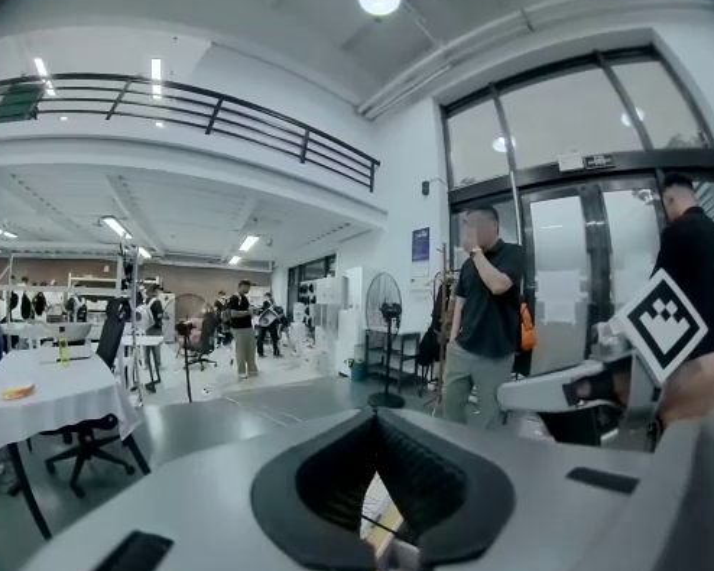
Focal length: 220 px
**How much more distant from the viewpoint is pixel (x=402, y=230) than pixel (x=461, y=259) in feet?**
1.5ft.

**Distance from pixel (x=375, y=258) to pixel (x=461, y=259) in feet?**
4.6ft.

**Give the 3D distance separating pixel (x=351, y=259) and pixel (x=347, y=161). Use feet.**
5.6ft.

